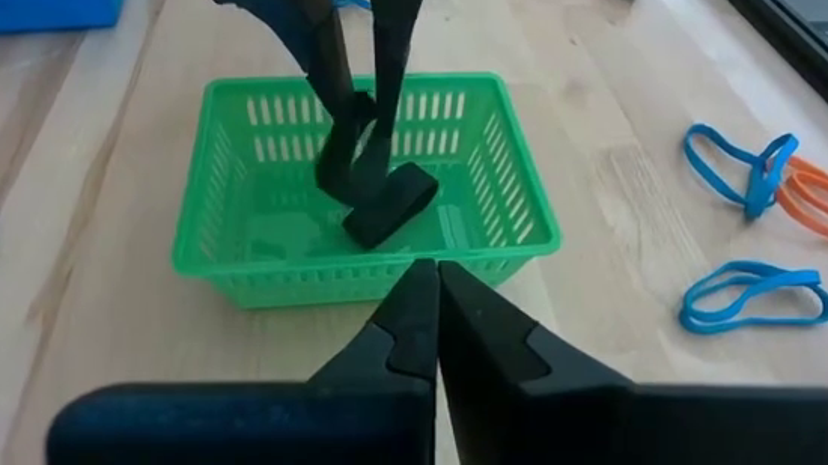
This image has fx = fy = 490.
1. Relative to the green basket at pixel column 262, row 241, is the camera's pointing error a rightward one?
yes
2. If I tell the robot to shift its gripper leftward in the camera frame, will that help it reach the short orange stretch at pixel column 807, row 181?
no
